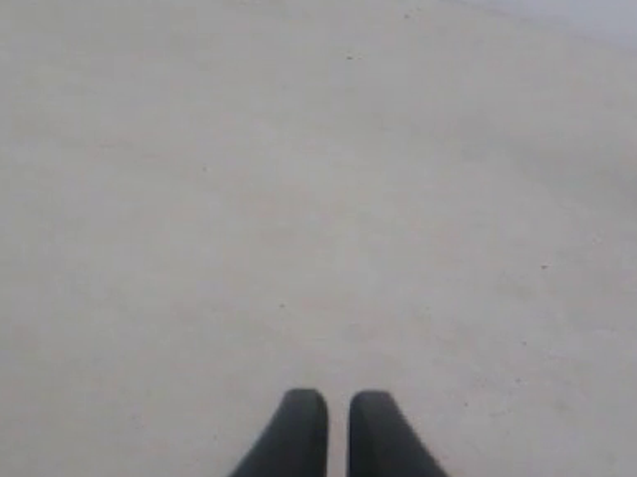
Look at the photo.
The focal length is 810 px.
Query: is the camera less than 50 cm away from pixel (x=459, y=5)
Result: no
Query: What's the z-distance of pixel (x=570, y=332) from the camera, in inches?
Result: 14.9
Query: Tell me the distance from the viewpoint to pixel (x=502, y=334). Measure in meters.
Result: 0.367
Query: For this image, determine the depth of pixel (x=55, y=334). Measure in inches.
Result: 12.3
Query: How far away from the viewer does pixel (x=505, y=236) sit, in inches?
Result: 16.8
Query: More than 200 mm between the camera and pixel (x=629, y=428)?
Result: yes
